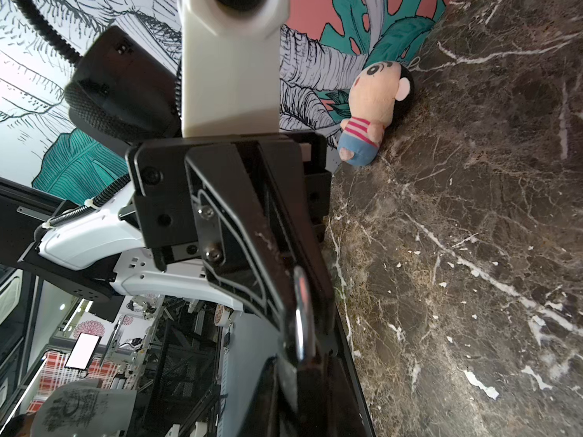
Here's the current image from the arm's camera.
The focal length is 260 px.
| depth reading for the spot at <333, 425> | 2.3 inches |
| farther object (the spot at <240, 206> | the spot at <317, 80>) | The spot at <317, 80> |
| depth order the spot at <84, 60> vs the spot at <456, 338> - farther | The spot at <456, 338> |
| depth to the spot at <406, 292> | 13.1 inches |
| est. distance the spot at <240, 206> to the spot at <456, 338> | 11.0 inches |
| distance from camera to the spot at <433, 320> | 11.3 inches |
